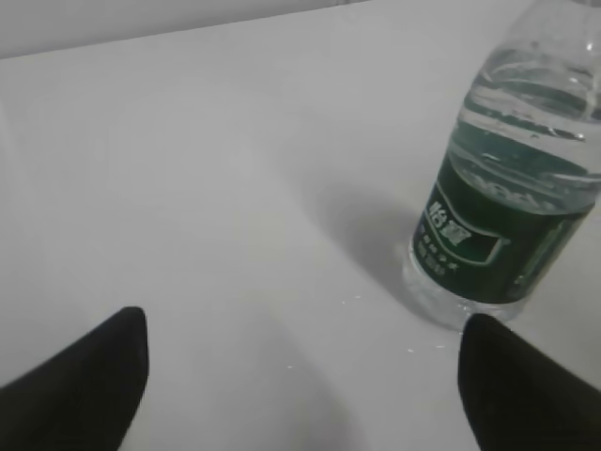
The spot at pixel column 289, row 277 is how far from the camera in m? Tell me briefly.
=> About 0.217 metres.
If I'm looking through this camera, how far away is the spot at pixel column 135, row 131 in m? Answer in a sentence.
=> The spot at pixel column 135, row 131 sits about 0.305 metres away.
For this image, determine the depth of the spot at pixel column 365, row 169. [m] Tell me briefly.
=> Somewhere near 0.291 metres.
